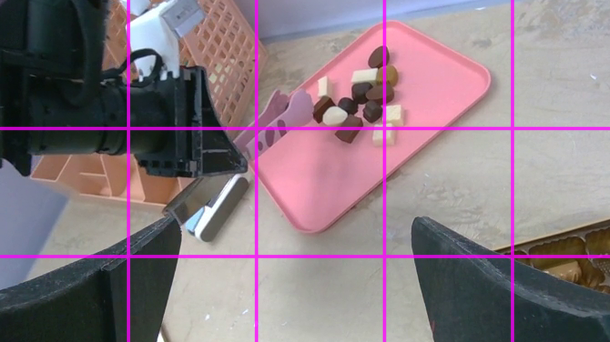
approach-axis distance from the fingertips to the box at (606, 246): 7.8 cm
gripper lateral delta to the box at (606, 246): 25.4 cm right
